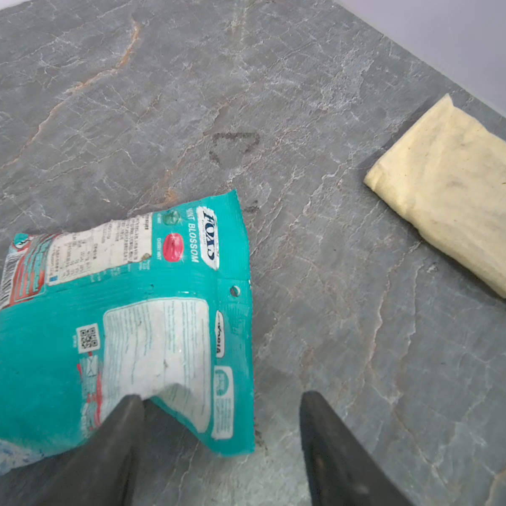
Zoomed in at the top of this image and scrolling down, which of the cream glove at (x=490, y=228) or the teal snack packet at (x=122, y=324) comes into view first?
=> the cream glove
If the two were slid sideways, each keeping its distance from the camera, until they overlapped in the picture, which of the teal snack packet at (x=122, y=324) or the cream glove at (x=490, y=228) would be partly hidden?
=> the cream glove
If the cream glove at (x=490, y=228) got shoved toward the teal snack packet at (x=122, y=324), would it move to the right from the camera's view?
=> no
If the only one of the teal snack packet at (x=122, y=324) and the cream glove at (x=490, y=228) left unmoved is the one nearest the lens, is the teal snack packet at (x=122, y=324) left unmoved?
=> yes
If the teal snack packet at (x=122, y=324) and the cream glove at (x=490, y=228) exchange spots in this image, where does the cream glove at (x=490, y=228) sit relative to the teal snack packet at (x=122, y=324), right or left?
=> left
